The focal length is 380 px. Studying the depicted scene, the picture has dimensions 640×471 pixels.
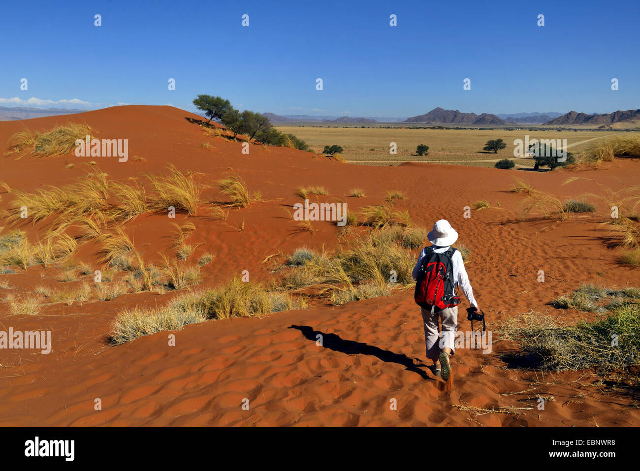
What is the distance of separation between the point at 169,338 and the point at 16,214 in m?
11.0

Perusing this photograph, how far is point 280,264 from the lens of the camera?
9.80 meters

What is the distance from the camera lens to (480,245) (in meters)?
9.90

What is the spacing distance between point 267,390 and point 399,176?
1799 cm

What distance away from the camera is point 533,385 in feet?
12.6

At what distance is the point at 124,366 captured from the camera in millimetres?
4551

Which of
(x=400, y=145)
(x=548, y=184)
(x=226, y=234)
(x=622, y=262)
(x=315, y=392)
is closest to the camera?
(x=315, y=392)

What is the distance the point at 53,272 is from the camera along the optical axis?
30.9 feet

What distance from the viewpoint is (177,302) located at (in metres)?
6.49

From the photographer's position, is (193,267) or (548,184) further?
(548,184)

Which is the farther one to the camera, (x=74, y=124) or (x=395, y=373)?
(x=74, y=124)

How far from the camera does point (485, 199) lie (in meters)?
14.3

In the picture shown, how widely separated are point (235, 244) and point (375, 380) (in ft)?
24.7

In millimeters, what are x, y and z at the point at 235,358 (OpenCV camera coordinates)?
(-1016, 1466, 4590)

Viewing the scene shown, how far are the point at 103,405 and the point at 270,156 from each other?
2225cm

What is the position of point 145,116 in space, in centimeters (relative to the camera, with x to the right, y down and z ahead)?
(-1433, -974, 3152)

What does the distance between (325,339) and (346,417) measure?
1.84 metres

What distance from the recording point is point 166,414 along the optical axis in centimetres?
345

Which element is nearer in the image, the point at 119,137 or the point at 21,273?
the point at 21,273

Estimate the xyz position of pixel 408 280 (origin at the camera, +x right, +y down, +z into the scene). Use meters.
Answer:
(1.81, 0.91, 7.83)

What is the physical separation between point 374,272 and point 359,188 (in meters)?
10.4

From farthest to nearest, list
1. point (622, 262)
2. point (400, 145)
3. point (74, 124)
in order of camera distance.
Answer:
point (400, 145)
point (74, 124)
point (622, 262)

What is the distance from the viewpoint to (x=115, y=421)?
11.1 feet
